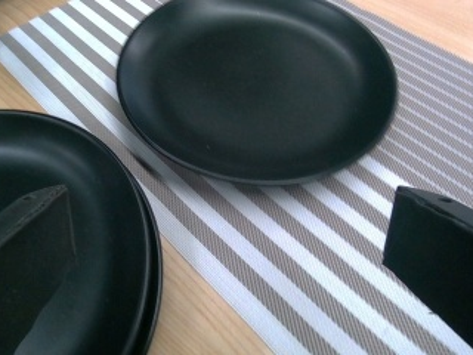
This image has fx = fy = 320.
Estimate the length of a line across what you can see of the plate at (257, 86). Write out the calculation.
Real size ≈ 20.3 cm
Edge pixels: (118, 91), (395, 91)
Size in pixels = 395 - 118 = 277 px
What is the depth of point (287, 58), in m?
0.276
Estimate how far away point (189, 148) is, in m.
0.225
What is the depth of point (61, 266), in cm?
8.0
